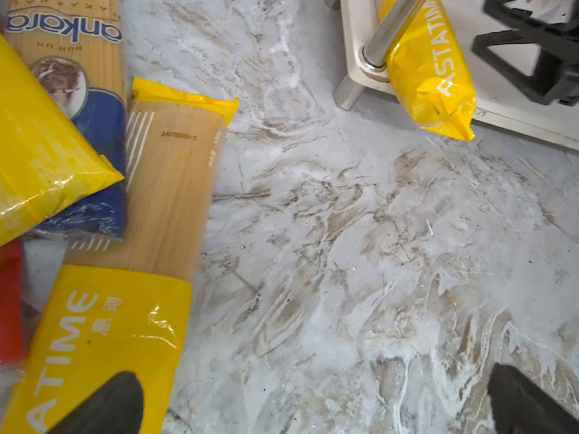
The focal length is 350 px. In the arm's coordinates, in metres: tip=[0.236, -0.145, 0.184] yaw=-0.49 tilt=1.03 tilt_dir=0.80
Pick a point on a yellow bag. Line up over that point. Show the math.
Yellow bag: pixel (426, 65)
Spot straight below the gripper: (206, 399)
Offset right in the picture ≈ 0.138 m
Offset up in the picture ≈ 0.238 m
Picture right, in the arm's axes = (cos(yaw), sin(yaw)) = (cos(-0.49), sin(-0.49)) = (0.882, -0.471)
Picture up, in the arm's axes = (-sin(yaw), cos(yaw)) = (0.471, 0.882)
Move = offset right × picture right + offset up × picture up = 0.138 × (0.882, -0.471) + 0.238 × (0.471, 0.882) = (0.234, 0.145) m
New position = tip + move = (0.236, -0.145) + (0.234, 0.145) = (0.470, 0.000) m
Length of the move = √(0.234² + 0.145²) = 0.275 m
Lined up before the move (within 0.02 m)? 0.275 ≥ 0.02, so no
